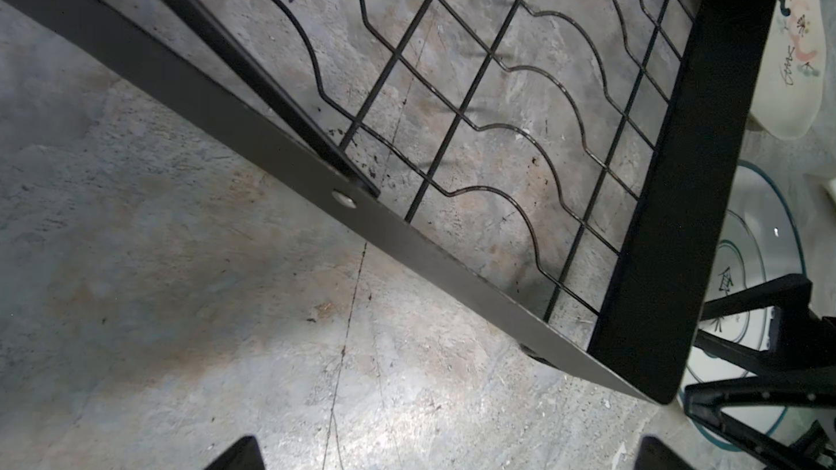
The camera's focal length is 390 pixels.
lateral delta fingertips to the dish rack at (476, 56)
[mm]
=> right by 18 mm
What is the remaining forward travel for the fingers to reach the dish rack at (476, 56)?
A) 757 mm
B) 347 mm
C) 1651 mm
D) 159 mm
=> D
